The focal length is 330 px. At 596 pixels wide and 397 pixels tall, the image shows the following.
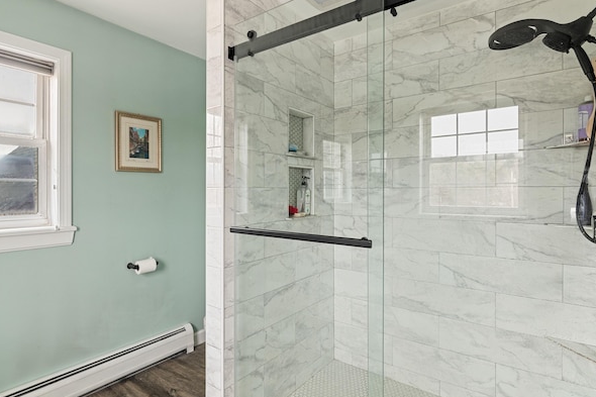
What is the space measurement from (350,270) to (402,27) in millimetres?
1458

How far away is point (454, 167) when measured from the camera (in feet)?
6.08

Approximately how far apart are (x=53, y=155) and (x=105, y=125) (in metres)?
0.34

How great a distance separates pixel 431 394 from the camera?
1.91 metres

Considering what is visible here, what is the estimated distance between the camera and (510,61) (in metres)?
1.66

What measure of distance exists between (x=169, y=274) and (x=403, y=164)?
1855 mm

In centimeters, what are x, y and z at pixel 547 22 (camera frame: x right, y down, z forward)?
(115, -81, 149)

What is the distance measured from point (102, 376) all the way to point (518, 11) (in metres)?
3.10

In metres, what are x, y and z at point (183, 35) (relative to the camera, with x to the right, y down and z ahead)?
(-0.81, -1.15, 2.27)

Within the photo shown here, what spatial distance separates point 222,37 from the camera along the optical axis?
5.08ft

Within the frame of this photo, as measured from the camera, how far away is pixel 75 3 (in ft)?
6.09

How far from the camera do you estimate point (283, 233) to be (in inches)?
61.5

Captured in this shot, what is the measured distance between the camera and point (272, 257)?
66.3 inches

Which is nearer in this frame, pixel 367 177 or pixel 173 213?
pixel 367 177

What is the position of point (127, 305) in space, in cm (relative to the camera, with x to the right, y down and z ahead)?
(-115, 72, 220)

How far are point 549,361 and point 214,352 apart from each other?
1.66 m

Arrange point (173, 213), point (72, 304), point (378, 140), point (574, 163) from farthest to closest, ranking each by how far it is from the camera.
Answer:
point (173, 213) > point (72, 304) > point (574, 163) > point (378, 140)

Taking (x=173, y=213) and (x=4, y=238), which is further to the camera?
(x=173, y=213)

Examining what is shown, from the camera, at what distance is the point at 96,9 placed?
1921 mm

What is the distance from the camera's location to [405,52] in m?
1.93

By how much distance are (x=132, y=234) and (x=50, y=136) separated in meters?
0.77

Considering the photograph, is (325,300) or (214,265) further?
(325,300)

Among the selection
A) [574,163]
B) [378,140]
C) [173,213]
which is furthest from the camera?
[173,213]
